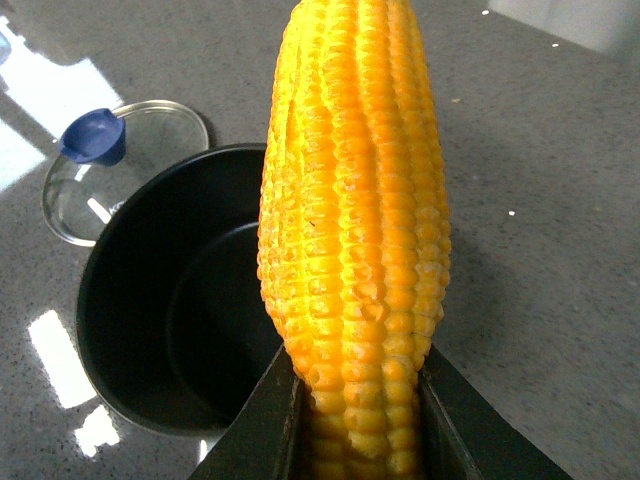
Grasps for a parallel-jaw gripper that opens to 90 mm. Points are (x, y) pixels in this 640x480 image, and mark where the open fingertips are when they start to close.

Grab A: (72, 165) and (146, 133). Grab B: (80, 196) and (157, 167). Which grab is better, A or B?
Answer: A

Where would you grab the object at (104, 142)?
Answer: [[72, 181], [144, 128]]

